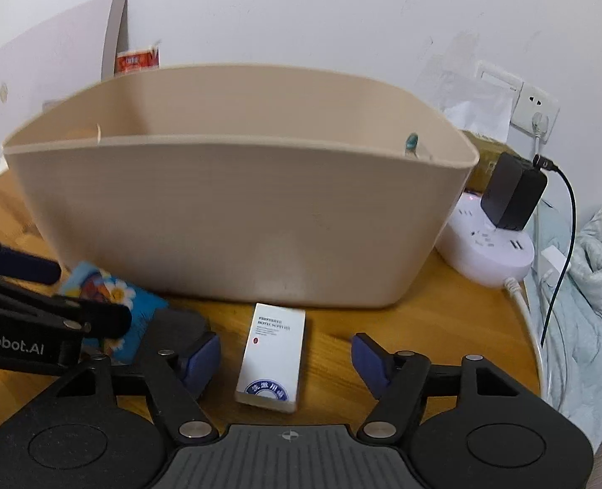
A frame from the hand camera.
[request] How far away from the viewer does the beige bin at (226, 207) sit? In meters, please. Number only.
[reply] 0.137
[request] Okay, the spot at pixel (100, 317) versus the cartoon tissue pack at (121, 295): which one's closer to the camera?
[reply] spot at pixel (100, 317)
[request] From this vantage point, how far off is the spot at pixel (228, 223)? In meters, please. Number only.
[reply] 0.144
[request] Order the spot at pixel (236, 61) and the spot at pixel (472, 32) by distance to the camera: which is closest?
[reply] spot at pixel (472, 32)
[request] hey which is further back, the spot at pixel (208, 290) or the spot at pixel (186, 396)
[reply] spot at pixel (208, 290)
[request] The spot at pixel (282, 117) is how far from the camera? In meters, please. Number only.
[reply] 0.300
